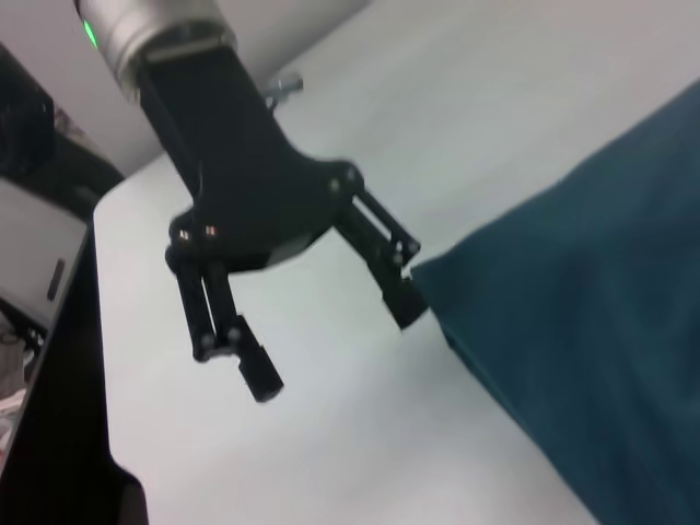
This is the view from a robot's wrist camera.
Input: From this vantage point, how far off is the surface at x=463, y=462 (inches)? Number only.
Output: 13.1
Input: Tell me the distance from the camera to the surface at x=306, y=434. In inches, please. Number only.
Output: 15.5
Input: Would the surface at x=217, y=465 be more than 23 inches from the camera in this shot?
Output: no
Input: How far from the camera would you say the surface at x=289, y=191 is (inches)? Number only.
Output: 9.9
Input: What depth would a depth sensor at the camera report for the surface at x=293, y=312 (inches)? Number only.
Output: 18.7
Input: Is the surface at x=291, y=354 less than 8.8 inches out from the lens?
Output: no
